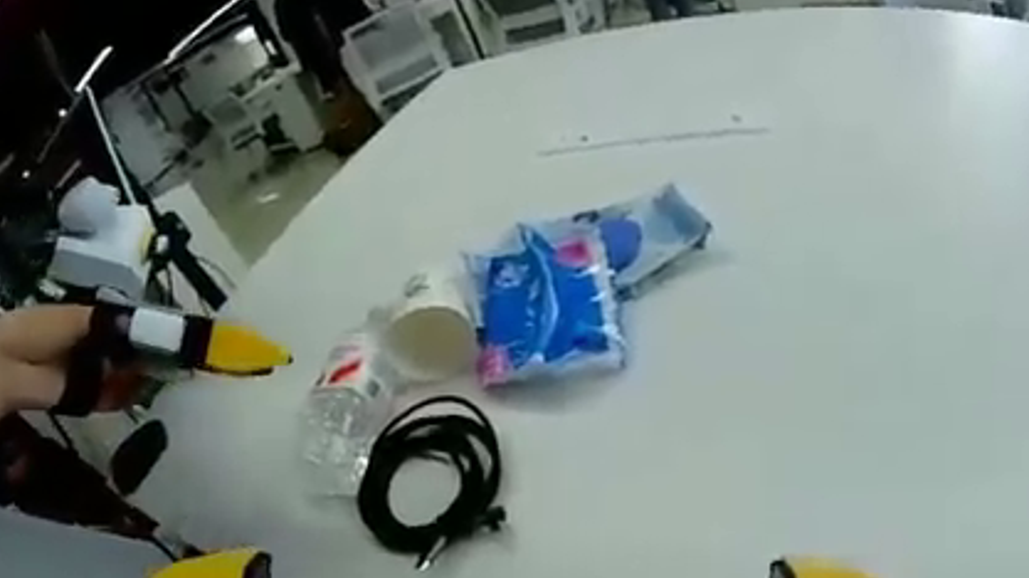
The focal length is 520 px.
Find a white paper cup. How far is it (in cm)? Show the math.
Pixel: (430, 337)
Edge pixels: (416, 274), (438, 378)
Apparent span = √((438 - 416)² + (378 - 274)²) = 106 px
Physical span ≈ 8.7 cm
Distance = focal length · physical span / apparent span = 520 · 8.7 / 106 = 42.7 cm
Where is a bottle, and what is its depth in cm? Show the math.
Pixel: (349, 406)
Edge pixels: (306, 398), (379, 430)
Apparent span = √((379 - 306)² + (430 - 398)²) = 80 px
Physical span ≈ 6.2 cm
Distance = focal length · physical span / apparent span = 520 · 6.2 / 80 = 40.3 cm
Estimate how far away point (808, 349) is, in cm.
30.9
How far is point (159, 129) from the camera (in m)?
4.39
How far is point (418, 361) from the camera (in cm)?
40.8
